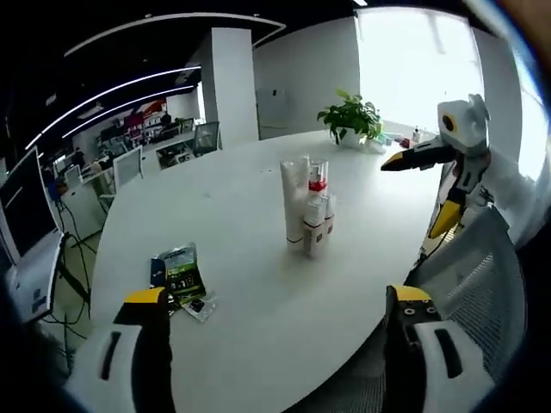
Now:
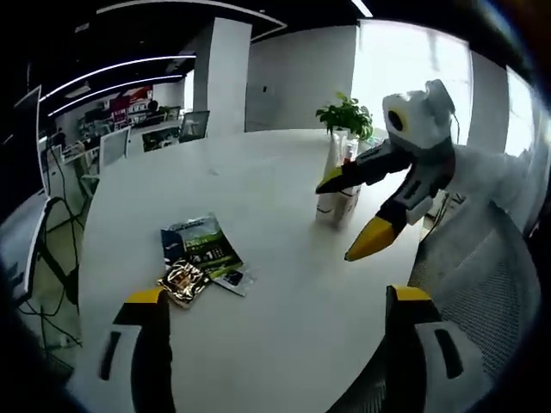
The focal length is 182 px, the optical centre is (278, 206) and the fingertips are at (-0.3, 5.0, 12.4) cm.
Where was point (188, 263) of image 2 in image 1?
[166, 290]
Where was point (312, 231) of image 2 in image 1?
[283, 259]
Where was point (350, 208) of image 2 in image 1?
[321, 237]
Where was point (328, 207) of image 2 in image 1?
[297, 237]
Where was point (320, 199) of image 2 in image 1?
[289, 228]
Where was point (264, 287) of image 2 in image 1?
[224, 314]
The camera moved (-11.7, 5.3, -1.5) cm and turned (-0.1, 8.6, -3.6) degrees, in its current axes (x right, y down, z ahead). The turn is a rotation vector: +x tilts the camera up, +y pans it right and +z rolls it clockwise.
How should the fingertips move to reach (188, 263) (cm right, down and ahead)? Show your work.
Match in image 1: (166, 290)
Lens distortion: too large to triangulate
Estimated depth ≈ 24.4 cm
Right of the camera ≈ -13.7 cm
Down from the camera ≈ 8.7 cm
From the fingertips = (right, down, depth) - fingertips = (-13.7, 8.7, 24.4) - (-0.3, 5.0, 12.4) = (-13.4, 3.7, 12.0) cm
Between the fingers? no
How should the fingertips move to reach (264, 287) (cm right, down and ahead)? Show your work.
Match in image 1: (224, 314)
Lens distortion: too large to triangulate
Estimated depth ≈ 23.2 cm
Right of the camera ≈ -1.9 cm
Down from the camera ≈ 11.1 cm
From the fingertips = (right, down, depth) - fingertips = (-1.9, 11.1, 23.2) - (-0.3, 5.0, 12.4) = (-1.6, 6.1, 10.8) cm
Between the fingers? no
